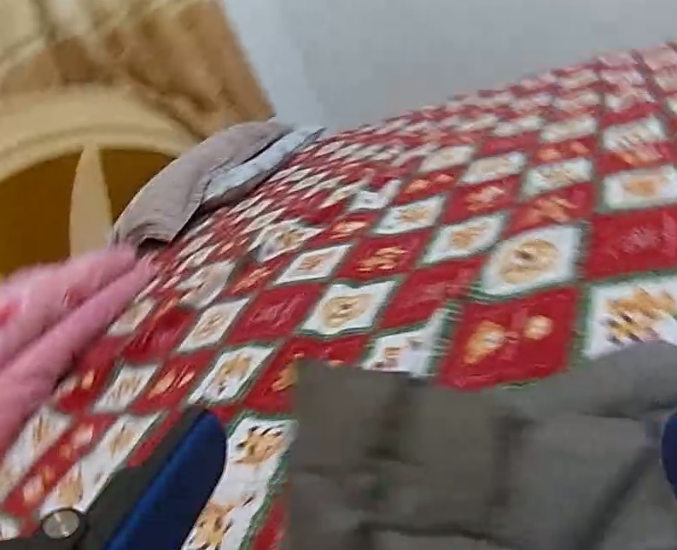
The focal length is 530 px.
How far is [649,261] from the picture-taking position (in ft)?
1.102

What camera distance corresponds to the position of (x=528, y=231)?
18.23 inches

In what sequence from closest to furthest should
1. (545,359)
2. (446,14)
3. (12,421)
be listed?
1. (545,359)
2. (12,421)
3. (446,14)

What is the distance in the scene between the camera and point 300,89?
235.7 cm

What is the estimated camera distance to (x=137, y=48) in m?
1.592

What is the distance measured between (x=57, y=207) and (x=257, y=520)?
1272 millimetres

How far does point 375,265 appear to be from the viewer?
58.1cm

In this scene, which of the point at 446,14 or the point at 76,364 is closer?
the point at 76,364

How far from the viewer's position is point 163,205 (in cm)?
125.2

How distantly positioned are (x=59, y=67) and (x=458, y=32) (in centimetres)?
157.6

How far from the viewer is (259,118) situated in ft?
6.378

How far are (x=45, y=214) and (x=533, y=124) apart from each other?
4.022 ft

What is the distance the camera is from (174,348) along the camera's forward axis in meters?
0.625

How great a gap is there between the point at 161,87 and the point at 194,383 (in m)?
1.448

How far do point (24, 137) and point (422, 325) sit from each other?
129.8cm

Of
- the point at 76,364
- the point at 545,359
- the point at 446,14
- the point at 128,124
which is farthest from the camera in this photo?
the point at 446,14

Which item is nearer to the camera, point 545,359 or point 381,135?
point 545,359

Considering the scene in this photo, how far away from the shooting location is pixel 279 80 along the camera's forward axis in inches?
88.19

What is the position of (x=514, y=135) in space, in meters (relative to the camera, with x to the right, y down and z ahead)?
(0.272, -0.221, 0.770)

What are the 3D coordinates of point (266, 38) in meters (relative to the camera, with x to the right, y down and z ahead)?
(-0.362, -1.066, 2.207)

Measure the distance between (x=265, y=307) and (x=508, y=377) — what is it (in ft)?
1.089

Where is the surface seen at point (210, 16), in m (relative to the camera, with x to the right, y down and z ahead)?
(-0.529, -0.970, 1.799)

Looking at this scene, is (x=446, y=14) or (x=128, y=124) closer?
(x=128, y=124)
